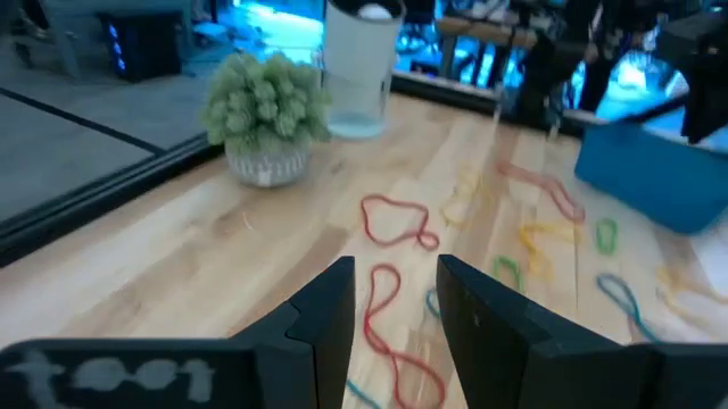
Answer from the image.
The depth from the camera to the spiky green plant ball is 361 mm.
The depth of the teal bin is 452 mm.
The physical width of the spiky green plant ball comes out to 127 mm.
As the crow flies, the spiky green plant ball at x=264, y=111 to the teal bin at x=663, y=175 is 480 mm.
